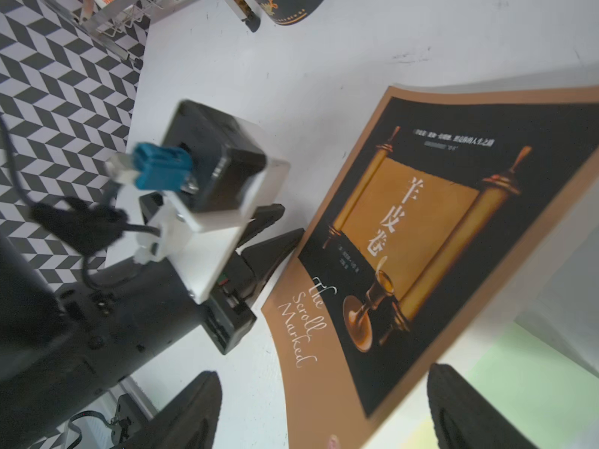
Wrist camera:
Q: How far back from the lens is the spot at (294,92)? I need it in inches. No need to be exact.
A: 10in.
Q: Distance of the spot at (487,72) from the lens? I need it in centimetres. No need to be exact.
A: 17cm.
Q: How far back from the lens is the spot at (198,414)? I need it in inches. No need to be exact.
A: 3in.
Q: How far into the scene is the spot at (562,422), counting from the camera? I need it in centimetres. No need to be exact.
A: 13cm.
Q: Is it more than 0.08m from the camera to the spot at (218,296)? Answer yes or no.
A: Yes.
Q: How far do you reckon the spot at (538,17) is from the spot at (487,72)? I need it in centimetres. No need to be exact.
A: 4cm.
